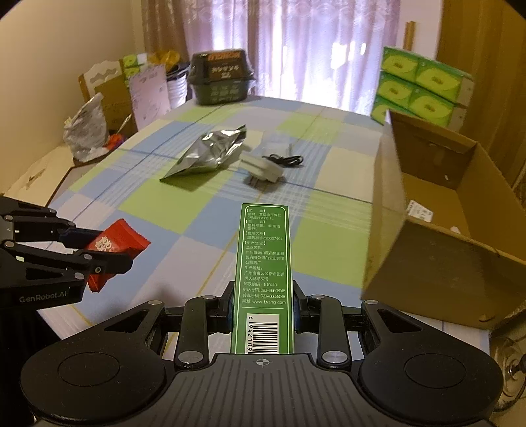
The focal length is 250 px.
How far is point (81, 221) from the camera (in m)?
0.345
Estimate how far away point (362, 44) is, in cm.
108.0
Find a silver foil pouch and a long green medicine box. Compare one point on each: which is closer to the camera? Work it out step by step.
Silver foil pouch: pixel (210, 153), depth ≈ 43.1 cm
Long green medicine box: pixel (265, 263), depth ≈ 11.7 cm
Compare the depths: 11.7 < 43.1
Closer to the camera: long green medicine box
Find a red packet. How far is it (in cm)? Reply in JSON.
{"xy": [115, 246], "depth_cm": 18.1}
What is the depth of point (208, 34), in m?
1.280
